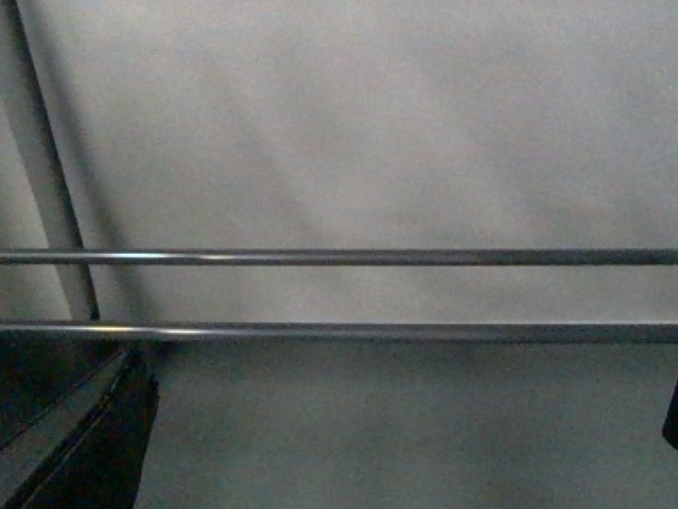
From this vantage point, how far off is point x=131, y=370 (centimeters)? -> approx. 9.5 centimeters
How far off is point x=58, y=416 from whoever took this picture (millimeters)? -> approx. 85 millimeters
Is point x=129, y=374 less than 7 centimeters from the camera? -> no
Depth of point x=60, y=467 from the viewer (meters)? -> approx. 0.079 meters
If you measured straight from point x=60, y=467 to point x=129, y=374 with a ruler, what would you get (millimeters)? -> approx. 17 millimeters
